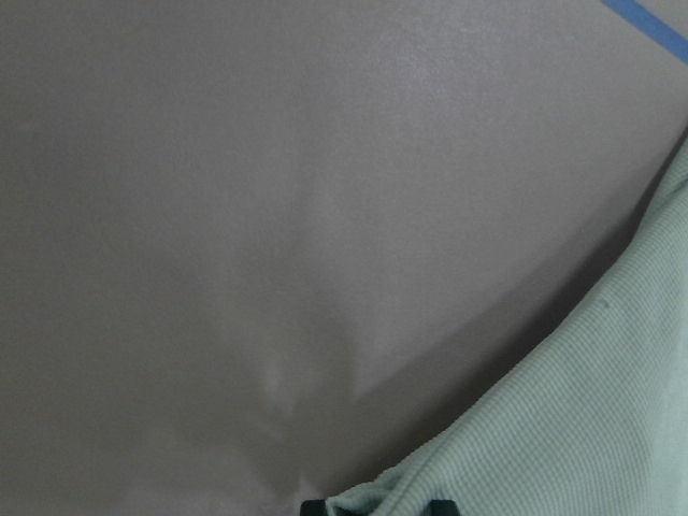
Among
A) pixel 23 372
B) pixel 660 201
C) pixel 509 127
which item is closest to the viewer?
pixel 23 372

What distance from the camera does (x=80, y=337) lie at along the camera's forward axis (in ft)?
0.456

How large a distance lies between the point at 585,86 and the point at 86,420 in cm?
21.1

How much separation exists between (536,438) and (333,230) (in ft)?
0.316

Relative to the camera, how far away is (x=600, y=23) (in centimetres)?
19.9

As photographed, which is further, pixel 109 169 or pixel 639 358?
pixel 639 358

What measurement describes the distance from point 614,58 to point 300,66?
134 mm

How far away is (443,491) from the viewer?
0.152 m

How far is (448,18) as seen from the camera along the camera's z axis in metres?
0.175

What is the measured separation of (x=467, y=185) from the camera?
0.177 metres

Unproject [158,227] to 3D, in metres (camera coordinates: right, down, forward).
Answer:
(-0.053, -0.010, 0.143)

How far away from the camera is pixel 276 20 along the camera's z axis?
152mm

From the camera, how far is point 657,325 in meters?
0.197

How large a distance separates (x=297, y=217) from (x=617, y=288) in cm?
12.6

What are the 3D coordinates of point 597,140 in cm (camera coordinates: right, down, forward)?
(10.1, -4.8, 20.0)

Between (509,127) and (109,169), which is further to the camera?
(509,127)

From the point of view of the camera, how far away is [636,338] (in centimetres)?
19.1

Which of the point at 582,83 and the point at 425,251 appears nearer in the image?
the point at 425,251

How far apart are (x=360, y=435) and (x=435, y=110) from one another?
115 mm

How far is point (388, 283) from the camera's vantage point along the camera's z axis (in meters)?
0.170

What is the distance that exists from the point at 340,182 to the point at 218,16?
60mm

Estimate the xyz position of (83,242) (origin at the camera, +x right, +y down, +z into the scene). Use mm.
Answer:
(-72, -5, 138)

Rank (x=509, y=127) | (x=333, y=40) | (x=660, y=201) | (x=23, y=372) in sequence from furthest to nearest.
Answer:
(x=660, y=201), (x=509, y=127), (x=333, y=40), (x=23, y=372)
